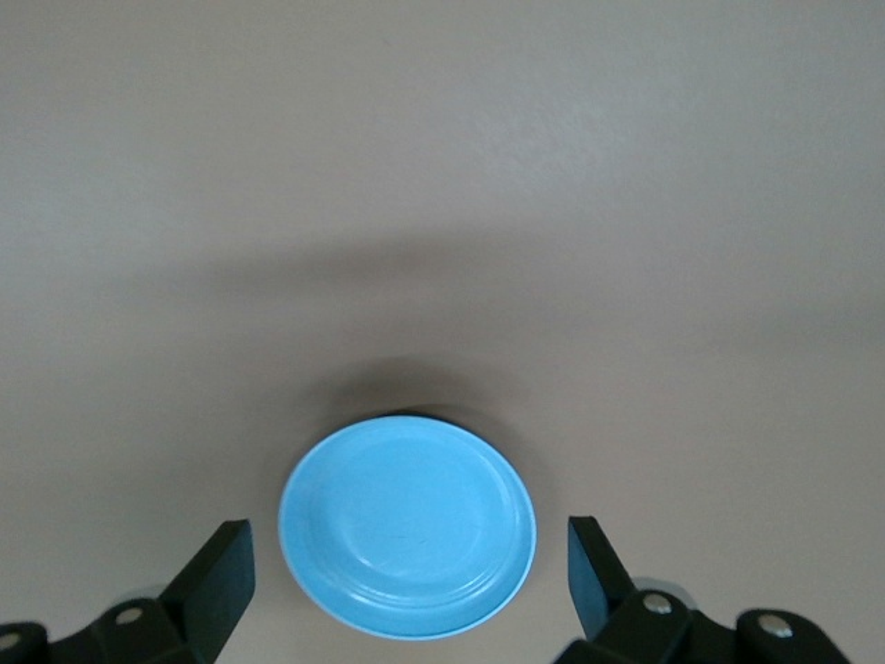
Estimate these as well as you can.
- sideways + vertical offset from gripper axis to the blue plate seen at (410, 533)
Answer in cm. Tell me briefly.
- It's 1.6 centimeters to the left and 13.2 centimeters down.
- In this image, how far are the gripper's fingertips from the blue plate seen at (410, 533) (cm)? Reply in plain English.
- Straight-line range from the fingertips to the blue plate seen at (410, 533): 28.8 centimeters.
